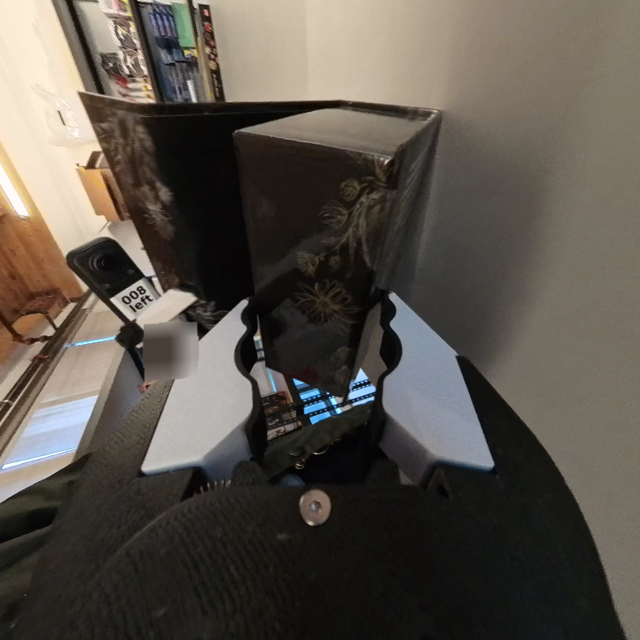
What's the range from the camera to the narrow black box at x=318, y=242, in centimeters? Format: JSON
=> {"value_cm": 9.9}
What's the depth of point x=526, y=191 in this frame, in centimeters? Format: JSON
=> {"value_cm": 11.2}
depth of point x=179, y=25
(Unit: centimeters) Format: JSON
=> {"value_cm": 268.3}
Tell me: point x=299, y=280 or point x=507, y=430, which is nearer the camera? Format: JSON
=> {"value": "point x=507, y=430"}
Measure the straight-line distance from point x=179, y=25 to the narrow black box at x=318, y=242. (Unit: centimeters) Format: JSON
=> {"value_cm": 414.1}
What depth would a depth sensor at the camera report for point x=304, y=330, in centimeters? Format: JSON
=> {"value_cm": 12.9}
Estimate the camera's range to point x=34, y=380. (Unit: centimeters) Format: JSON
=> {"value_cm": 251.0}
